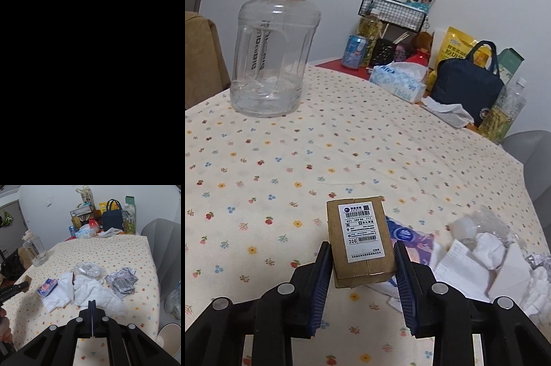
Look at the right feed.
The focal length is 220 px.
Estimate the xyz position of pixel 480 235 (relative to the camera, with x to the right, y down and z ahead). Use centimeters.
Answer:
(11.6, 5.2, 20.2)

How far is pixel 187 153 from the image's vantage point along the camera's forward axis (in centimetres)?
19.5

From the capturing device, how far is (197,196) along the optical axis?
16.5cm

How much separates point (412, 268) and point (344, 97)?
41.3cm

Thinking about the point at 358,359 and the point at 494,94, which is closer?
the point at 358,359

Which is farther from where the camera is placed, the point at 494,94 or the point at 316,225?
the point at 494,94

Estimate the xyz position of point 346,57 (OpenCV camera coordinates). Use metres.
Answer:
(-0.066, -0.403, 0.629)

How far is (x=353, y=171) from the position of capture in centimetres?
26.9

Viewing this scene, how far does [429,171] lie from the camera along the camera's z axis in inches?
13.04

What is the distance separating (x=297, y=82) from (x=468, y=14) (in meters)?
0.892

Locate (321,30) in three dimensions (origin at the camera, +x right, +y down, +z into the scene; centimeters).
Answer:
(-21.4, -73.8, 87.1)

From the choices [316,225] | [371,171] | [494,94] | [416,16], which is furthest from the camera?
[416,16]

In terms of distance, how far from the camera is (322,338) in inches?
4.89

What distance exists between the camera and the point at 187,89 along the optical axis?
0.330m

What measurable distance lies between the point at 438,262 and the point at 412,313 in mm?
153

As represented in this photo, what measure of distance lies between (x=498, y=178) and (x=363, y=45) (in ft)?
1.776

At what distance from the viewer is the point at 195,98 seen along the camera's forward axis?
346mm

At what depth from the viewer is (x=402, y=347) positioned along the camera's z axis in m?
0.135

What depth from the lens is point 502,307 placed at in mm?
61

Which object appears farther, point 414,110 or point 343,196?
point 414,110

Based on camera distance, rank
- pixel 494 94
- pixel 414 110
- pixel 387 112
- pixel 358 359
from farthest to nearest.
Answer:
pixel 494 94 → pixel 414 110 → pixel 387 112 → pixel 358 359

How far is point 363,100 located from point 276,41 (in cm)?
24.9

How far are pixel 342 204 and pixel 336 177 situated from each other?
13.0cm
